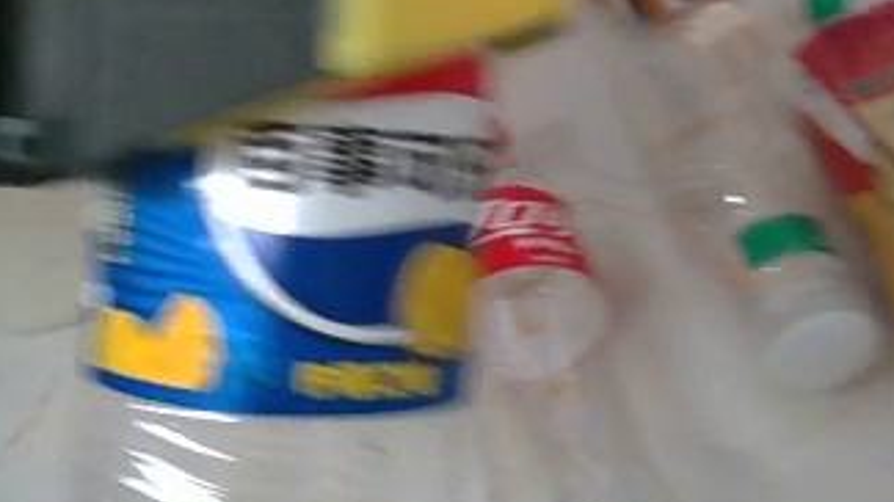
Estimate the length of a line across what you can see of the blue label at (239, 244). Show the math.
Real size ≈ 5.6 cm
Opposite edges: (97, 244), (464, 244)
Size in pixels = 464 − 97 = 367 px
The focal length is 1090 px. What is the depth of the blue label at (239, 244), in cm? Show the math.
Distance = focal length × real size / size in pixels = 1090 × 5.6 / 367 = 16.6 cm
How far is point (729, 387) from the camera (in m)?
0.386
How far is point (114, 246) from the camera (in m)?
0.164
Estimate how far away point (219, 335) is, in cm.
15.7
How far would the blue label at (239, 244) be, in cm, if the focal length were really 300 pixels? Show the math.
Distance = focal length × real size / size in pixels = 300 × 5.6 / 367 = 4.6 cm
